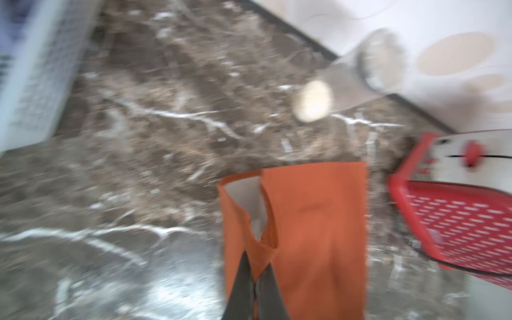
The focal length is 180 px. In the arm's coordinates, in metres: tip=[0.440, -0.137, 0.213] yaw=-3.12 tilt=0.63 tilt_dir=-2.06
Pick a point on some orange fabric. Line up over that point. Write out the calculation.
Orange fabric: at (313, 238)
Going straight down, the gripper lands at: (211, 203)
Error right in the picture: about 0.186 m
Error up in the picture: about -0.070 m
Picture right, in the arm's axes = (cos(yaw), sin(yaw)) = (cos(-3.12), sin(-3.12)) = (-1.000, -0.022)
Picture up, in the arm's axes = (-sin(yaw), cos(yaw)) = (0.022, -1.000)
Move = error right * picture right + error up * picture up = 0.186 * (-1.000, -0.022) + (-0.070) * (0.022, -1.000) = (-0.188, 0.066) m
Target = tip + move = (0.440, -0.137) + (-0.188, 0.066) = (0.252, -0.071) m
Length of the move = sqrt((-0.188)^2 + 0.066^2) = 0.199 m
Lined up before the move (within 0.02 m)? 0.199 >= 0.02, so no
